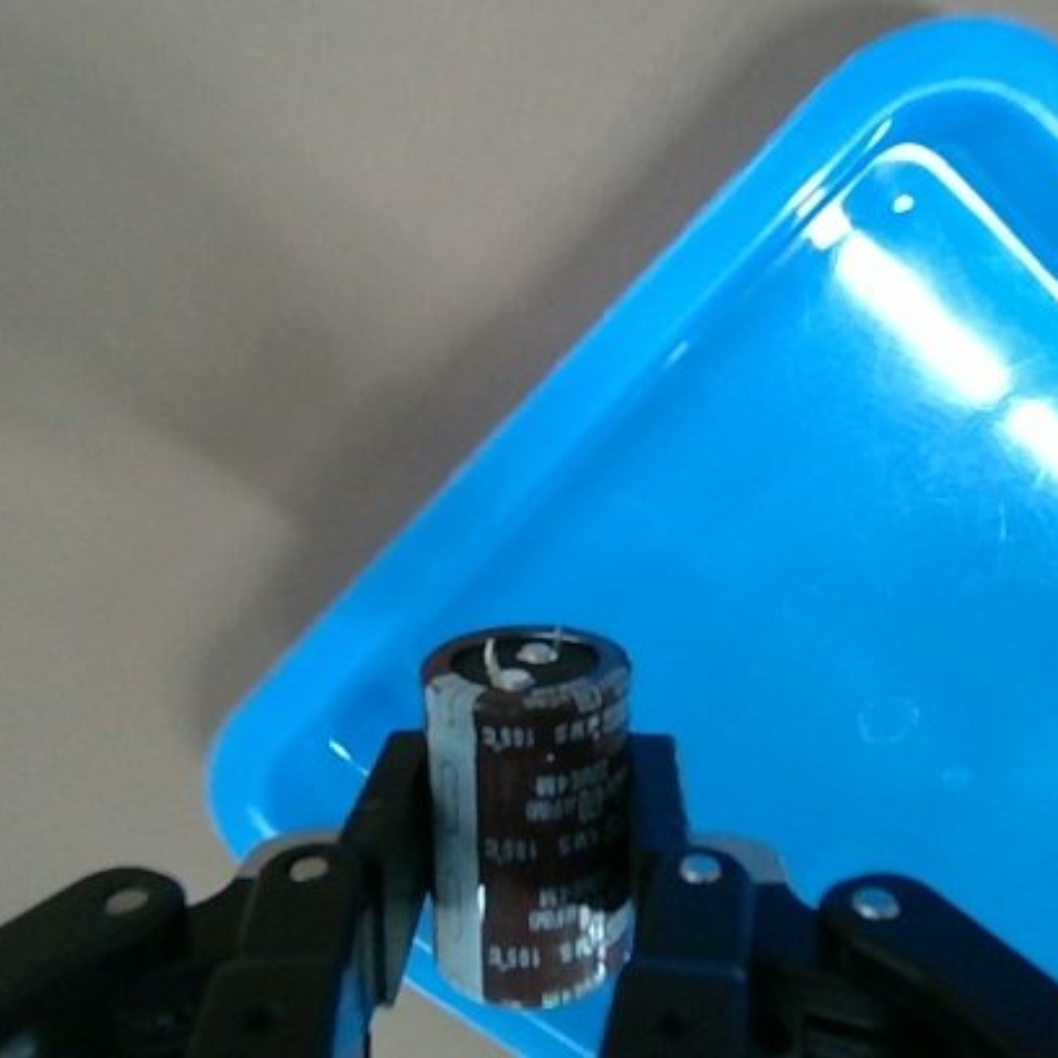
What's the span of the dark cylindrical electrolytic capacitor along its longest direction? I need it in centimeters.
5.3 centimeters.
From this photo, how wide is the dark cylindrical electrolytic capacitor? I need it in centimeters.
2.7 centimeters.
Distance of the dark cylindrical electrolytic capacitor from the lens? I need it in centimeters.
13.4 centimeters.
